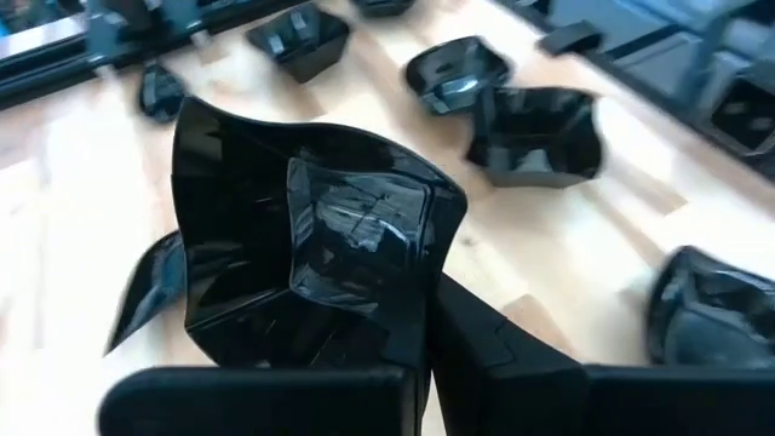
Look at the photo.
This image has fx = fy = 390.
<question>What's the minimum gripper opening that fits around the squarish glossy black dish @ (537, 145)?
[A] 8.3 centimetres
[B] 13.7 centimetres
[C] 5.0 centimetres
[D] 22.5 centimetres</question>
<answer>[A]</answer>
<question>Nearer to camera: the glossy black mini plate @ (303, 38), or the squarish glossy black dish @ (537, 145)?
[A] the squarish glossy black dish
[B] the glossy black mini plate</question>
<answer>[A]</answer>
